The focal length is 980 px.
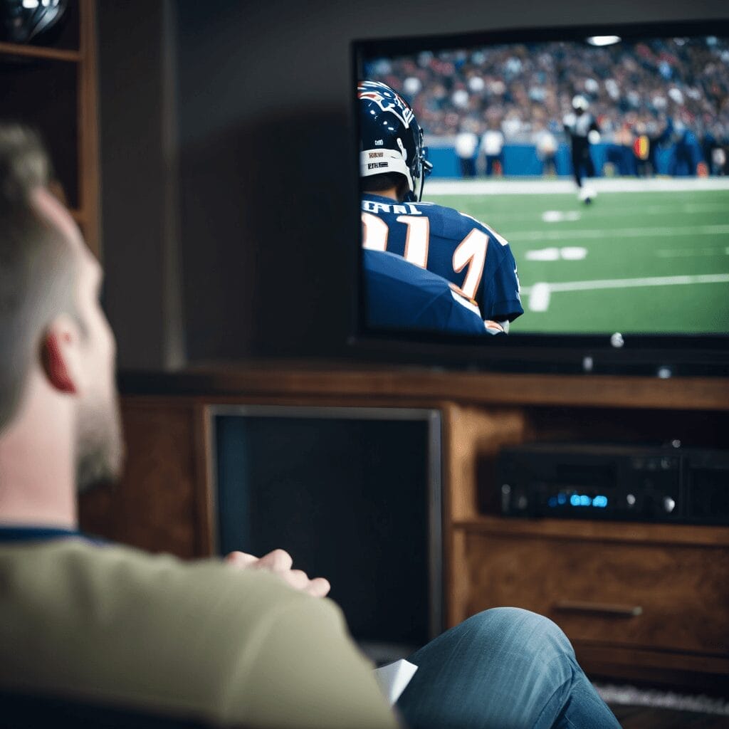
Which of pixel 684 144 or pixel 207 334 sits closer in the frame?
pixel 684 144

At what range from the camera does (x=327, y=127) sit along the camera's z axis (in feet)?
9.93

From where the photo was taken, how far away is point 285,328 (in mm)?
3121

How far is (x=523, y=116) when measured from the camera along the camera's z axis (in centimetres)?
247

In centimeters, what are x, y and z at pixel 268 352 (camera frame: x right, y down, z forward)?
(-31, -4, 313)

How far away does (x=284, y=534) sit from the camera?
2723 millimetres

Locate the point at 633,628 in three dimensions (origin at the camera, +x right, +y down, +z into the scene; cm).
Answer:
(65, 64, 238)

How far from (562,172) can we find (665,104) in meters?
0.29

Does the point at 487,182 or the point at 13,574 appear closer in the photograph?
the point at 13,574

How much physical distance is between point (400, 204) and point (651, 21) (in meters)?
0.89

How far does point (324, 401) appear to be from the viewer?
256cm

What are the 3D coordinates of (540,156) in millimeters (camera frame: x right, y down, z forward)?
(443, -522, 2455)

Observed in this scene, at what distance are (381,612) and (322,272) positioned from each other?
1.07 meters

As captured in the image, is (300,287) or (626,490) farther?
(300,287)

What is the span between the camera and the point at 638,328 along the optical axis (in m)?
2.45

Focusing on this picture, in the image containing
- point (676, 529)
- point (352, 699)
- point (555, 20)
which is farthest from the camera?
point (555, 20)

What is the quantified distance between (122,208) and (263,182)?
45 cm

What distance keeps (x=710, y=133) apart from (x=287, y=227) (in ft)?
4.30

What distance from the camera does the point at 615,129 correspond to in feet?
7.88

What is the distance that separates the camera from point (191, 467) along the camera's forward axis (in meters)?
2.69

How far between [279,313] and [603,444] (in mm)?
1142

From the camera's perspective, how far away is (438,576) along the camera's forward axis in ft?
8.13

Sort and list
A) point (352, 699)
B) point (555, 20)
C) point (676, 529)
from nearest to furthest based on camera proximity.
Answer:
point (352, 699) < point (676, 529) < point (555, 20)
